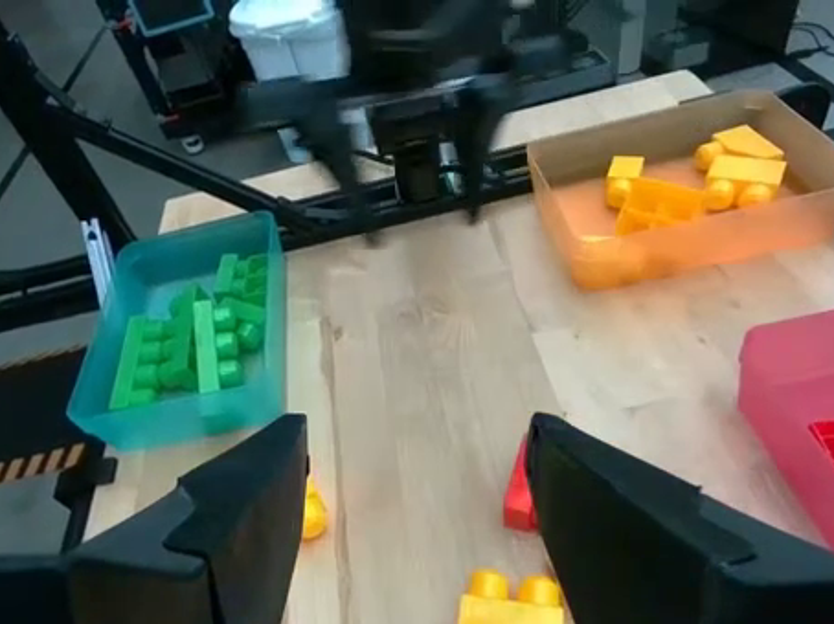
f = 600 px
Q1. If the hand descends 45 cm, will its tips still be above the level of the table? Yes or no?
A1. No

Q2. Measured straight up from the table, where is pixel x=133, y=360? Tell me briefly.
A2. Its height is 3.0 cm.

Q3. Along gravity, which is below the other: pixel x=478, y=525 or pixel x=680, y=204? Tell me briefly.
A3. It's pixel x=478, y=525.

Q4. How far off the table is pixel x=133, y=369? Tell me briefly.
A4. Its height is 3.1 cm.

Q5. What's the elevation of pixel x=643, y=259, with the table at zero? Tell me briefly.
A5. Its height is 3.0 cm.

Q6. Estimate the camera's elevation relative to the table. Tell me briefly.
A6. It's 42.6 cm up.

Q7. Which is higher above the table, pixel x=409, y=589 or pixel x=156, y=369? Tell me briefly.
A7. It's pixel x=156, y=369.

